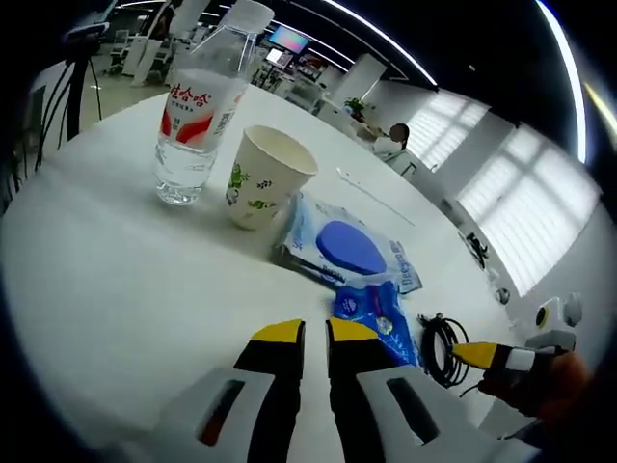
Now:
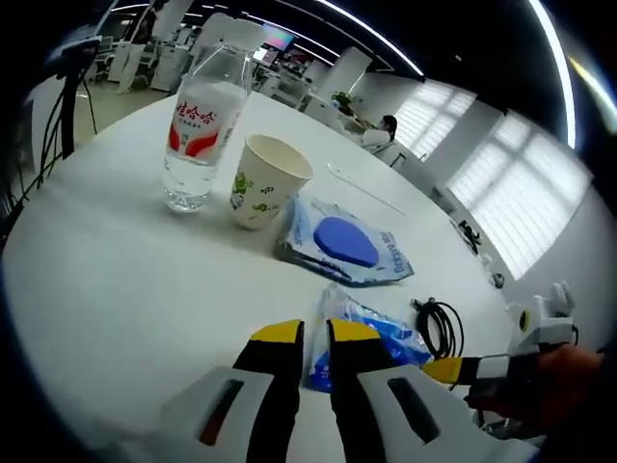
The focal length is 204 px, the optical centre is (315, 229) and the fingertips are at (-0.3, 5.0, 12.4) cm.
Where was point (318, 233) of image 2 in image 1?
[321, 238]
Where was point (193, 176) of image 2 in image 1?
[184, 164]
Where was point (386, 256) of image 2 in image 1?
[393, 266]
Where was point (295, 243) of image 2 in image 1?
[294, 247]
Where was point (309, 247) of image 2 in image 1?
[310, 252]
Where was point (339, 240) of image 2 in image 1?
[344, 247]
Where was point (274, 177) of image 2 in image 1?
[272, 170]
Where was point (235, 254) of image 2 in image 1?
[230, 255]
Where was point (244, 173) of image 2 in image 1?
[240, 164]
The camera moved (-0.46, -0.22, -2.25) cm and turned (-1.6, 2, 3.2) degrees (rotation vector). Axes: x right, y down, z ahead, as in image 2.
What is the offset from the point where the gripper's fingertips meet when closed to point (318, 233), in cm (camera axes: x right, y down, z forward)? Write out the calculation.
In image 1: (321, 238)
Lens distortion: small
Without the rotation = (321, 238) rotated by (1.6, -2, -3.2) degrees = (314, 232)
Shift in x = 314 - 318 = -4 px, too small to triangulate
Estimated depth ≈ 25.3 cm
Right of the camera = (x - centre x) × depth / focal length = (318 - 315) × 25.3 / 204 = 0.4 cm
Down from the camera = (y - centre y) × depth / focal length = (233 - 229) × 25.3 / 204 = 0.5 cm
Offset = (right, down, depth) - fingertips = (0.4, 0.5, 25.3) - (-0.3, 5.0, 12.4) = (0.7, -4.5, 12.9) cm
Between the fingers? no
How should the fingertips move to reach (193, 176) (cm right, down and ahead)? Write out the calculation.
In image 1: (184, 164)
Lens distortion: too large to triangulate
Estimated depth ≈ 14.5 cm
Right of the camera ≈ -10.3 cm
Down from the camera ≈ -4.5 cm
Offset = (right, down, depth) - fingertips = (-10.3, -4.5, 14.5) - (-0.3, 5.0, 12.4) = (-10.0, -9.5, 2.1) cm
Between the fingers? no
